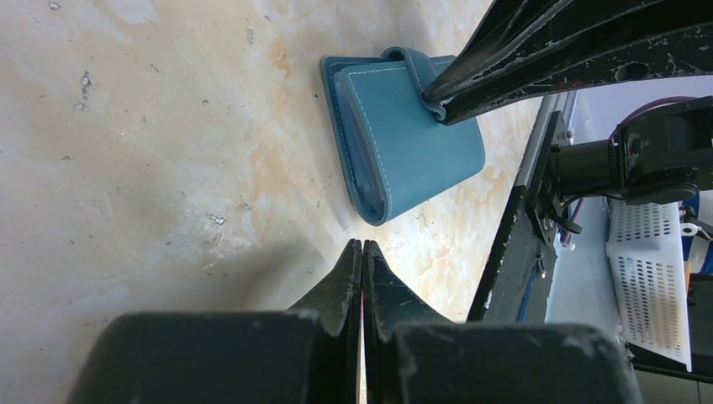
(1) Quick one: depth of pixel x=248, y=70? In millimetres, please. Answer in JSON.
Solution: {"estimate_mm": 137}
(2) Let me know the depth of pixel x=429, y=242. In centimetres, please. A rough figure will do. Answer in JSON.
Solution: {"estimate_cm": 23}
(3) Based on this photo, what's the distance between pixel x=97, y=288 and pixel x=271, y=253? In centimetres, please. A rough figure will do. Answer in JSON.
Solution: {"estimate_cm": 6}
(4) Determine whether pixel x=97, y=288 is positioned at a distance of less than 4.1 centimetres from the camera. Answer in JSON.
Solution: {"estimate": false}
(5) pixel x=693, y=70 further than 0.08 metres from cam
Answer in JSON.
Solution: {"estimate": true}
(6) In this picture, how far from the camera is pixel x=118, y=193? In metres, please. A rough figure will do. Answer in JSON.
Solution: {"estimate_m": 0.10}
